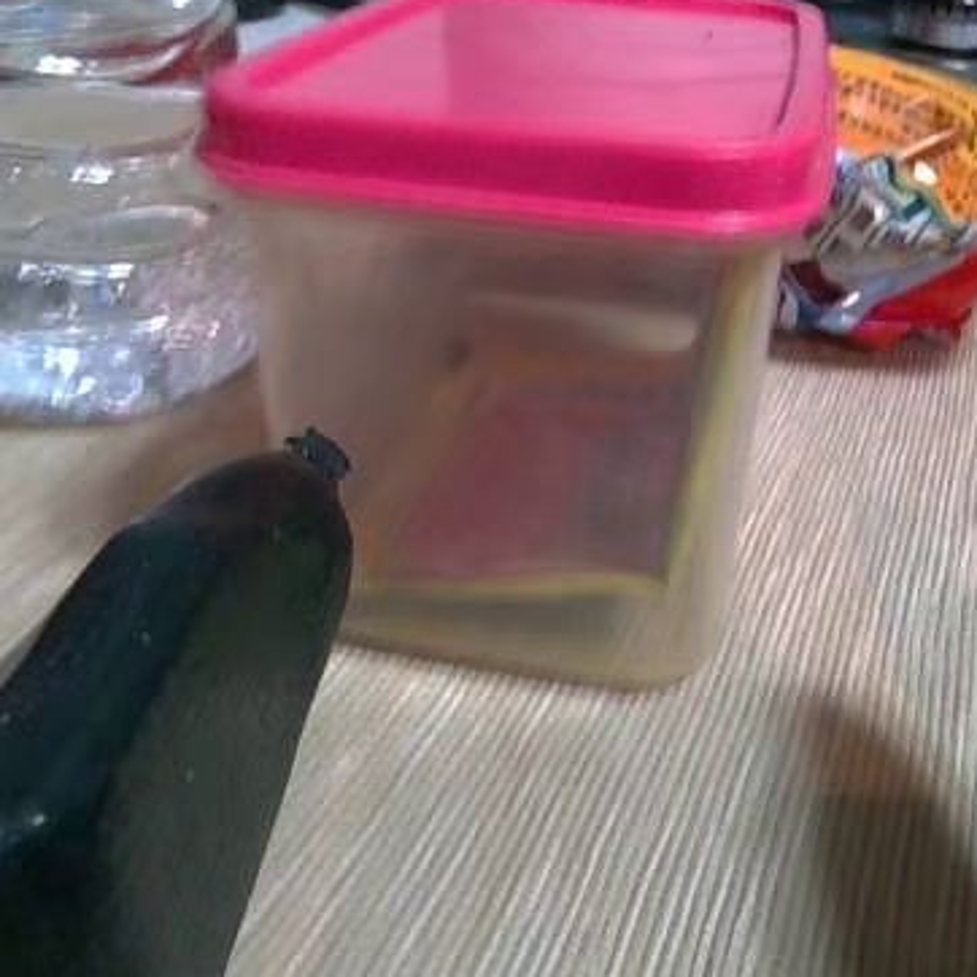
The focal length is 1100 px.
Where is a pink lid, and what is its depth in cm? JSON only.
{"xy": [703, 138], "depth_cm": 10.2}
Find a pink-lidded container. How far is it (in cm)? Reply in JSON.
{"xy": [524, 190], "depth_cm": 10.5}
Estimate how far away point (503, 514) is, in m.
0.12
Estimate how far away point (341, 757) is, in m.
0.12
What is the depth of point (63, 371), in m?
0.17
